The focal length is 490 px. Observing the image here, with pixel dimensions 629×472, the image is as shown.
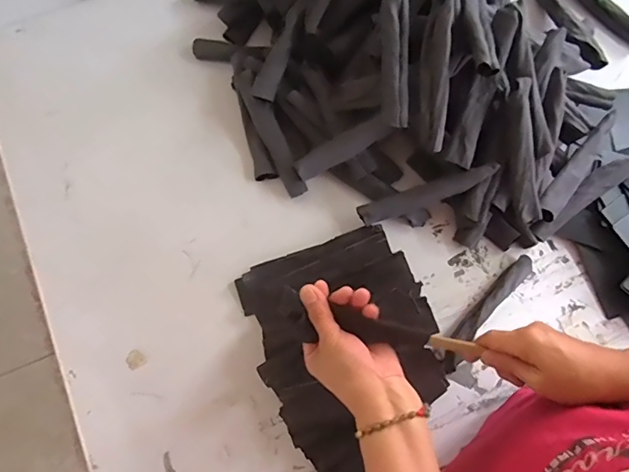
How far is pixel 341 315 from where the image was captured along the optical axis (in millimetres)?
465

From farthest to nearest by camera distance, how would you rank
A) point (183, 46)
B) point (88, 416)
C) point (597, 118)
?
1. point (183, 46)
2. point (597, 118)
3. point (88, 416)

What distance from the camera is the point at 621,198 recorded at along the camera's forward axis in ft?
2.123

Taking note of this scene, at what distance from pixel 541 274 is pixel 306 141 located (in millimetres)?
380

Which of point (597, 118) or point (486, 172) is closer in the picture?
point (486, 172)

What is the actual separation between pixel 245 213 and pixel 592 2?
65.1 cm

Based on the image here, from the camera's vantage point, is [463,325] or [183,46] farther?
[183,46]

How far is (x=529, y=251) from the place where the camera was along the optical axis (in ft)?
2.200

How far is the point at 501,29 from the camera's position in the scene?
1.876 ft

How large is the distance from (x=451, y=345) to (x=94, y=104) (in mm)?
617

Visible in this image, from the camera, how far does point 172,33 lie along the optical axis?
2.533 feet

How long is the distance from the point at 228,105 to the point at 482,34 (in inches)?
14.78

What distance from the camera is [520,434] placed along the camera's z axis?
1.400 ft

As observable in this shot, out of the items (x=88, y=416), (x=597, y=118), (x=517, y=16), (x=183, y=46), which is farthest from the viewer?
(x=183, y=46)

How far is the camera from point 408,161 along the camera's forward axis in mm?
699

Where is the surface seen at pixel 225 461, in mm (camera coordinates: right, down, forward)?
(-109, 280, 602)

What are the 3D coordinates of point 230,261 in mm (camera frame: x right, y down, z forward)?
(-114, 36, 668)

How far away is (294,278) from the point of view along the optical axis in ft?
2.025

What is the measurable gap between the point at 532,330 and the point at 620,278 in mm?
277

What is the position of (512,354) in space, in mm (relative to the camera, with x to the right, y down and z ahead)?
(188, 113, 447)

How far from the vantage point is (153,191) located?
2.314 feet

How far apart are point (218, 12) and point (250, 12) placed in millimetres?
54

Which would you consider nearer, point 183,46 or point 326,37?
point 326,37
